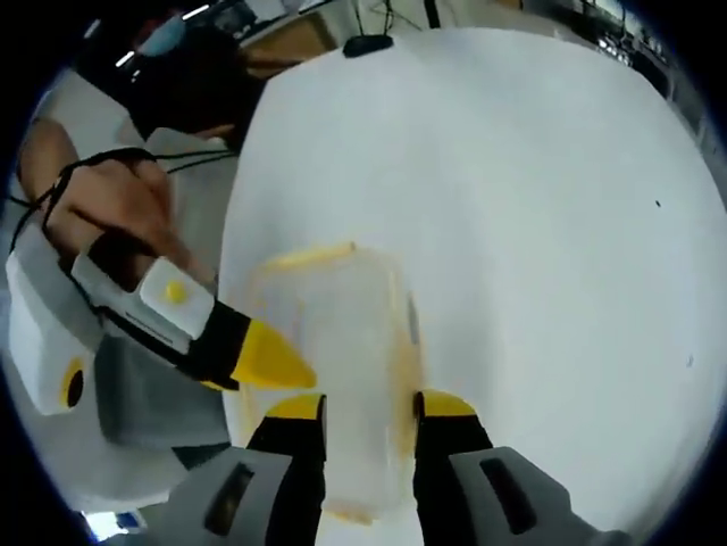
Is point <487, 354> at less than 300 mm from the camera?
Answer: yes
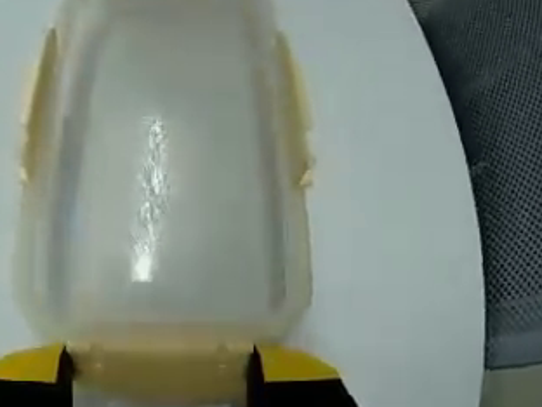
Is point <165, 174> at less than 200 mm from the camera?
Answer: yes
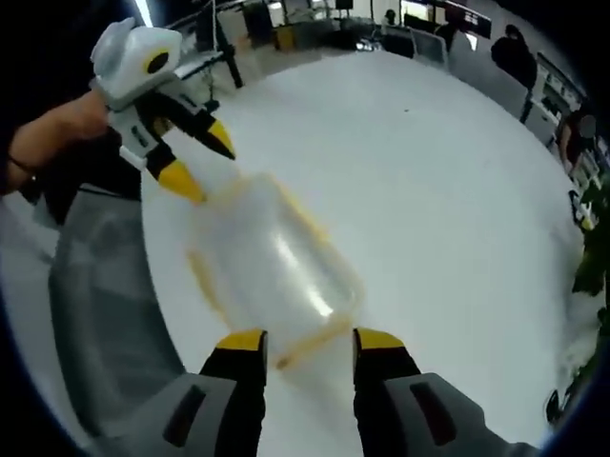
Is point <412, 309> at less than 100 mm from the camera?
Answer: no
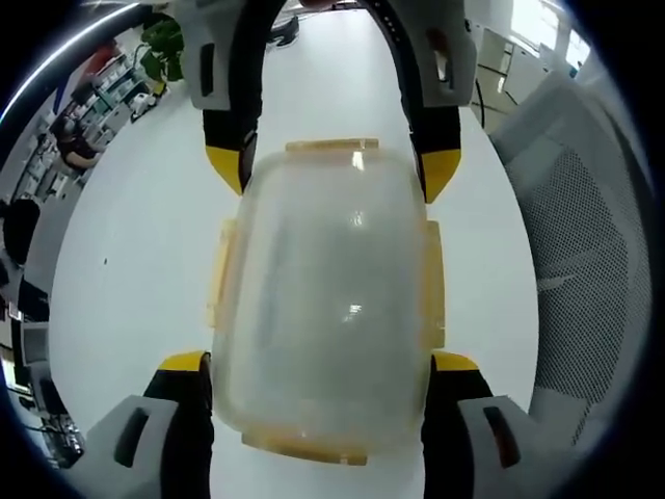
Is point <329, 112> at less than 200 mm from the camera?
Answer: no
